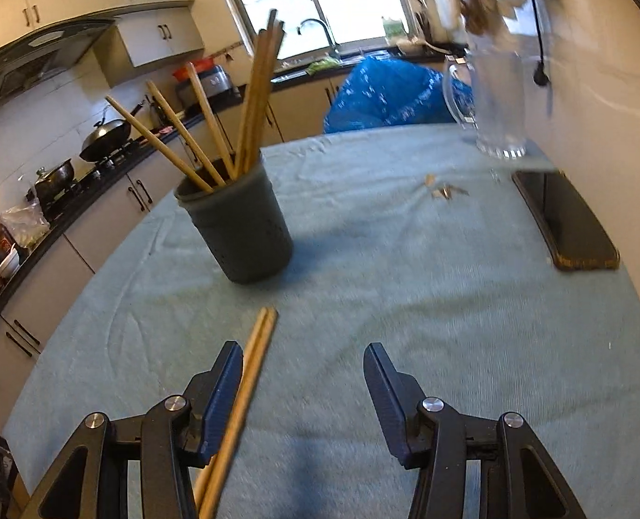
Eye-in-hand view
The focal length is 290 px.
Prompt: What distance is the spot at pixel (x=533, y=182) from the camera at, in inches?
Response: ~9.8 inches

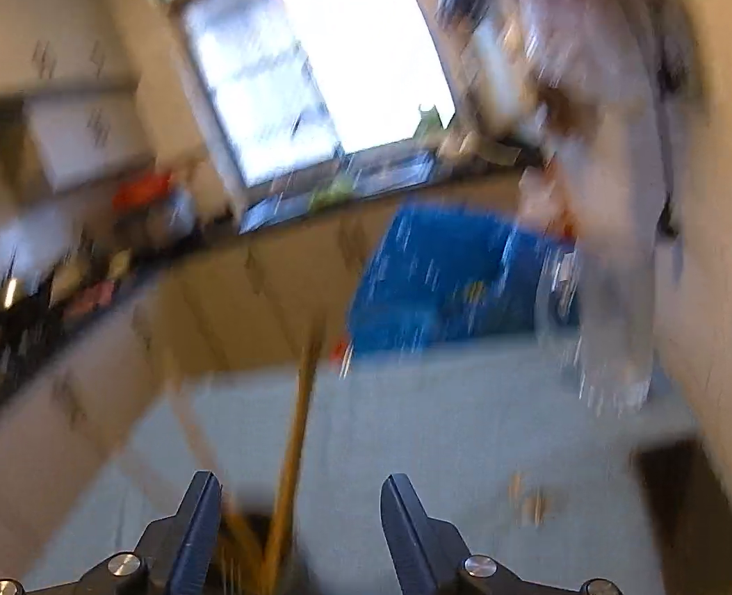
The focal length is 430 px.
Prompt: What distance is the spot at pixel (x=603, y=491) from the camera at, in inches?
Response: ~11.1 inches

